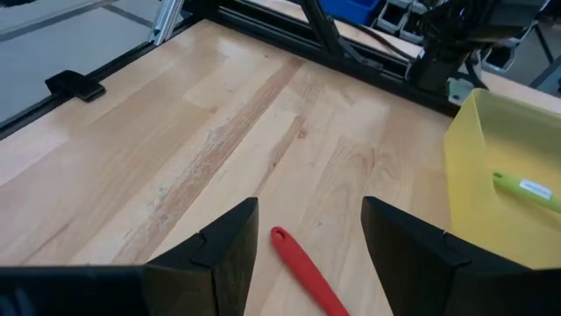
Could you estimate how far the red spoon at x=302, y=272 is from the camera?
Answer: 8.7 inches or so.
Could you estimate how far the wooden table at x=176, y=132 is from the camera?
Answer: 11.9 inches or so.
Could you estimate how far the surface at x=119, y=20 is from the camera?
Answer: 80.9 inches or so.
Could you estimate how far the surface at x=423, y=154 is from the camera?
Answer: 13.5 inches or so.
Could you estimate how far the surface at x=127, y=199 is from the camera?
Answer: 9.6 inches or so.
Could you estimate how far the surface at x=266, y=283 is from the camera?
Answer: 8.6 inches or so.
